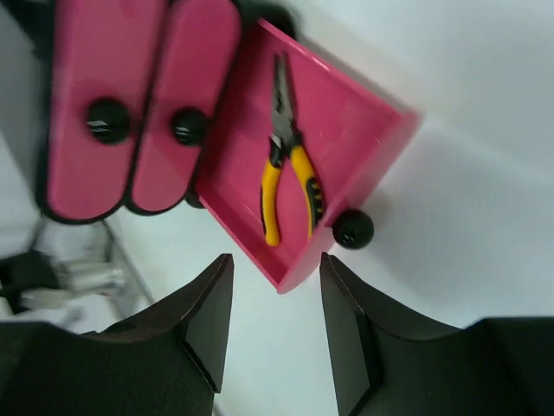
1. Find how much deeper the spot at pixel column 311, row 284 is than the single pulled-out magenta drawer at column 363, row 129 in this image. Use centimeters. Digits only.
6.9
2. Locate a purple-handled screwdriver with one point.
can't see any purple-handled screwdriver
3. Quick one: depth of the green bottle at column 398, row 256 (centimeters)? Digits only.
not visible
